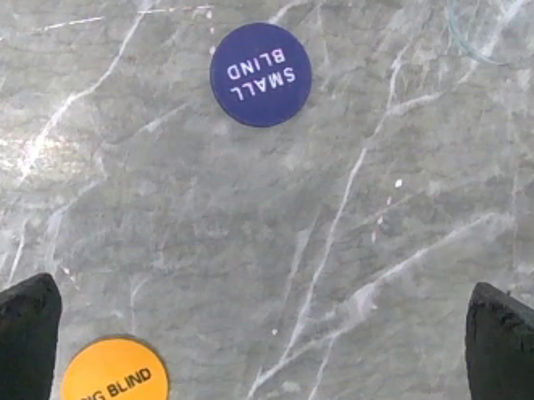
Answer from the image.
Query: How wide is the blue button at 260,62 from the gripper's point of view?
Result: 47mm.
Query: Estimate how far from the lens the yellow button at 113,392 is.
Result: 320mm.
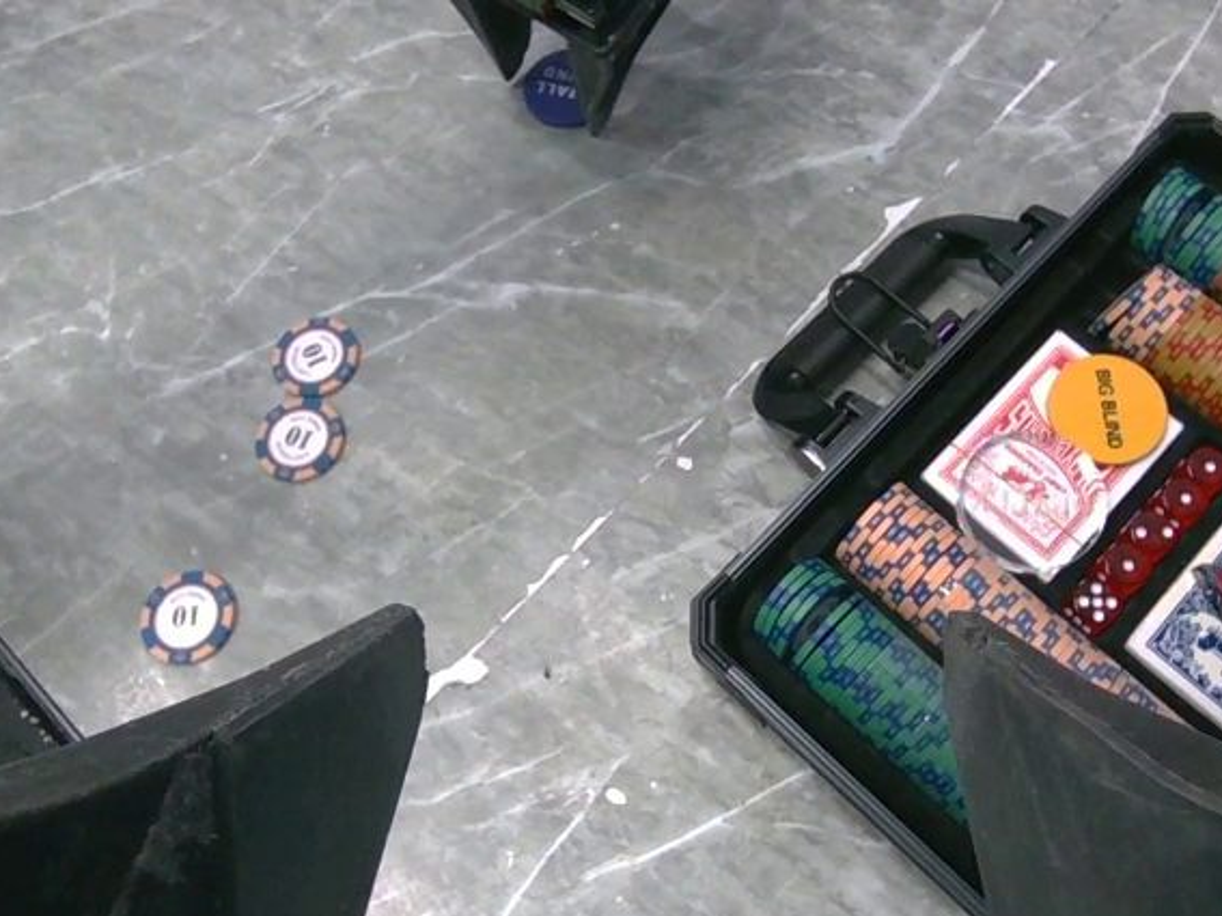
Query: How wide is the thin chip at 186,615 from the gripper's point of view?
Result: 41mm.
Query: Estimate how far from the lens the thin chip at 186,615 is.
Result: 396mm.
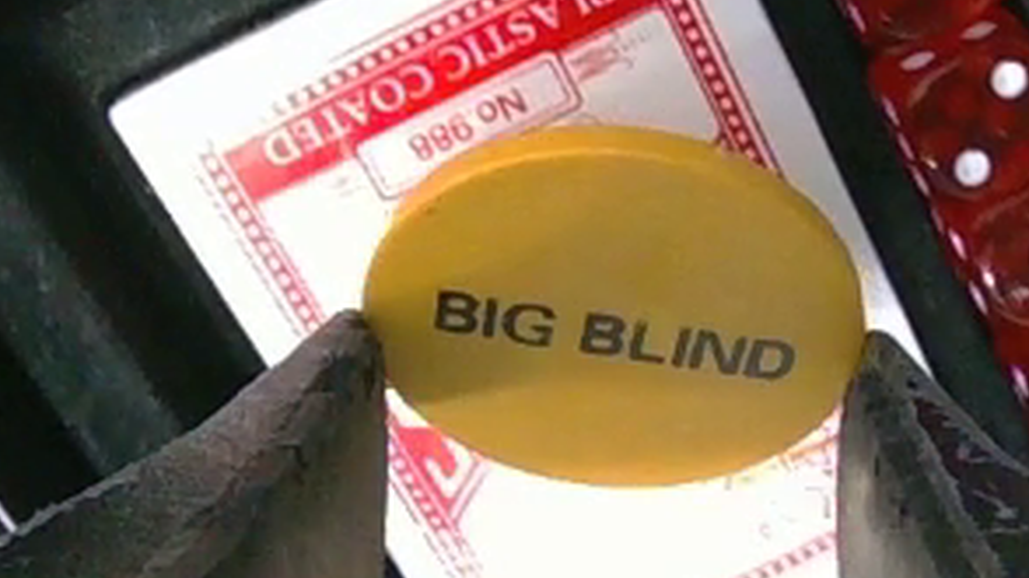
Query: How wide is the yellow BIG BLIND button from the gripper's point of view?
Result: 46mm.
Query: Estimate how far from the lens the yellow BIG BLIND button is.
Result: 143mm.
